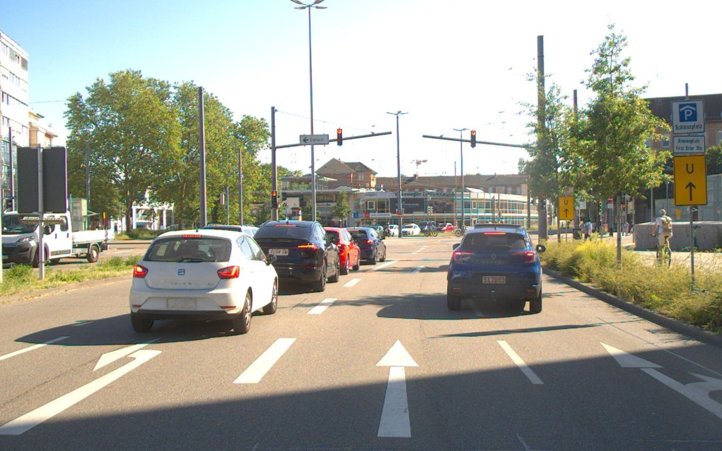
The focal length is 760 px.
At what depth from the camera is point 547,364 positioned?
8625 mm

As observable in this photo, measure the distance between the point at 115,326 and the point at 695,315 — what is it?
914 centimetres

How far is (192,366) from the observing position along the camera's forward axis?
8.47 meters

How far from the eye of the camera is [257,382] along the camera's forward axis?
7.66m

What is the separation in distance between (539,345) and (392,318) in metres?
3.39

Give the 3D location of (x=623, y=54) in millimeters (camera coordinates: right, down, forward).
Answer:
(6741, -4196, 19176)

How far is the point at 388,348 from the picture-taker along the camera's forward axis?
9.73m

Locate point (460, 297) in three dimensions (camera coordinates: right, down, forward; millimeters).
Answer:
(1861, 1293, 14119)

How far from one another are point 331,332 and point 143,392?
4.33 metres

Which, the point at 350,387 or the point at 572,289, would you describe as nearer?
the point at 350,387

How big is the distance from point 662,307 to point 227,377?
28.1 ft

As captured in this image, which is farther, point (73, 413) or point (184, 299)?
point (184, 299)

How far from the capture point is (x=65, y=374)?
8071 millimetres

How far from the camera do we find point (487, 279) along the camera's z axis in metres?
13.7

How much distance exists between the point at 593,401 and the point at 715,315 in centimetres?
591

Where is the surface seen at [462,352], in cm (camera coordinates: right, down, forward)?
(127, 152, 943)

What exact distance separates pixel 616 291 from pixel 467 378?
1016 centimetres

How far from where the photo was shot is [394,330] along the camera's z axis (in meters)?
11.5

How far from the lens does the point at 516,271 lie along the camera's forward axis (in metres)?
13.5

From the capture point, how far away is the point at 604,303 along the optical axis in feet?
50.3

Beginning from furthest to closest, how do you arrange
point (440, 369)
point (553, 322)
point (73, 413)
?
point (553, 322)
point (440, 369)
point (73, 413)

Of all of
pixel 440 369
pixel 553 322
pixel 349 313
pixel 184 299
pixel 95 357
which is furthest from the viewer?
pixel 349 313

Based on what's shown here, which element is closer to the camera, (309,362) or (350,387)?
(350,387)
